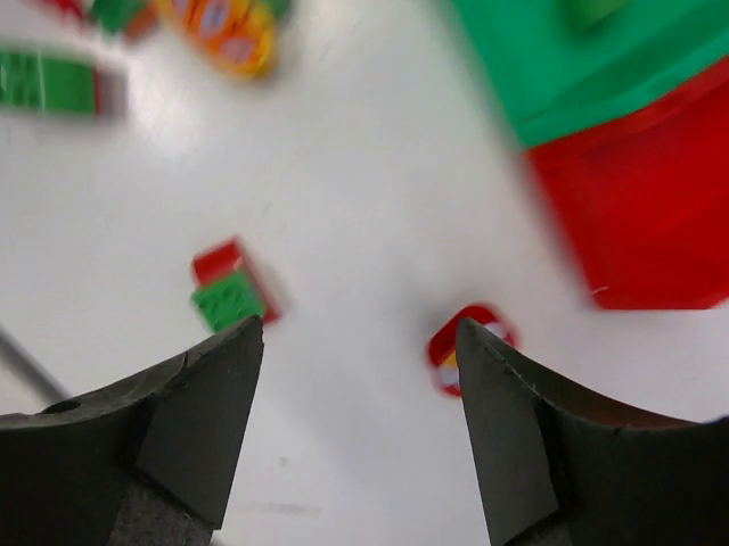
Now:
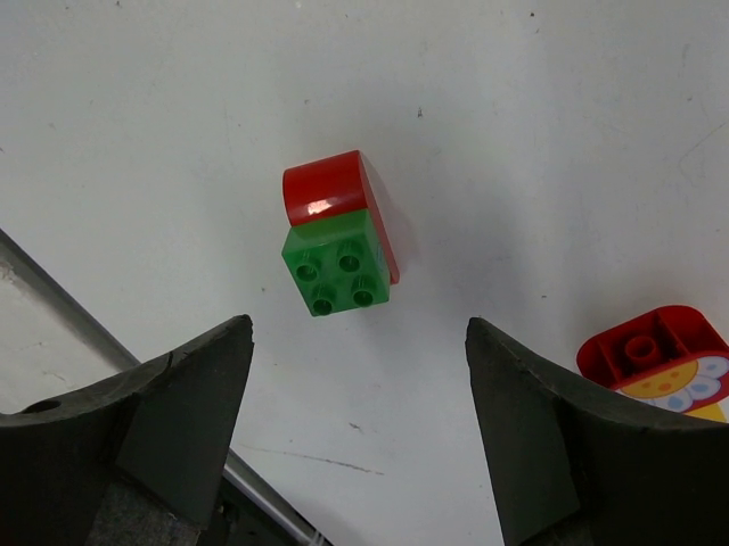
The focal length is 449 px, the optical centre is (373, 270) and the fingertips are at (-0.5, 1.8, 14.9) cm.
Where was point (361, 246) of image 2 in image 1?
[241, 286]
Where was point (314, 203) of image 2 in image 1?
[213, 271]
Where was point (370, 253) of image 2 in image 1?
[248, 289]
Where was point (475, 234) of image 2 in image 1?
[328, 277]
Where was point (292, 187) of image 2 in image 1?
[198, 264]
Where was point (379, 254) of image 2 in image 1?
[258, 293]
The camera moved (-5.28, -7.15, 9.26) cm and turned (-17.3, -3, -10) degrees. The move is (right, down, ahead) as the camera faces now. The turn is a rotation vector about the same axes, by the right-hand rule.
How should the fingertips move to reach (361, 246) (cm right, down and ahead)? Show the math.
Match in image 1: (241, 286)
Lens distortion: small
With the camera's turn undone = (241, 286) rotated by (17.3, 3, 10) degrees = (272, 127)
Shift in y = 127 - 246 = -119 px
Pixels from centre = 127 - 270 = -143 px
Depth = (focal length · move down - pixels from centre · move ahead) / shift = (449 · (-7.15) - (-143) · 9.26) / (-119) = (-3210.35 - (-1324.18)) / (-119) = -1886.17 / (-119) = 15.9 cm
Right of the camera = (x - centre x) · depth / focal length = (361 - 373) · 15.9 / 449 = -0.4 cm
Down from the camera = (y - centre y) · depth / focal length = (246 - 270) · 15.9 / 449 = -0.8 cm
Offset = (right, down, depth) - fingertips = (-0.4, -0.8, 15.9) - (-0.5, 1.8, 14.9) = (0.1, -2.6, 1.0) cm
Is that point where the fingertips would close? no
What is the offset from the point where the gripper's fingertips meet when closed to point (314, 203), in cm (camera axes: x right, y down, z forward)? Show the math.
Match in image 1: (213, 271)
Lens distortion: small
With the camera's turn undone = (213, 271) rotated by (17.3, 3, 10) degrees = (246, 106)
Shift in y = 106 - 203 = -97 px
Pixels from centre = 106 - 270 = -164 px
Depth = (focal length · move down - pixels from centre · move ahead) / shift = (449 · (-7.15) - (-164) · 9.26) / (-97) = (-3210.35 - (-1518.64)) / (-97) = -1691.71 / (-97) = 17.4 cm
Right of the camera = (x - centre x) · depth / focal length = (314 - 373) · 17.4 / 449 = -2.3 cm
Down from the camera = (y - centre y) · depth / focal length = (203 - 270) · 17.4 / 449 = -2.6 cm
Offset = (right, down, depth) - fingertips = (-2.3, -2.6, 17.4) - (-0.5, 1.8, 14.9) = (-1.8, -4.4, 2.5) cm
Is that point where the fingertips would close? no
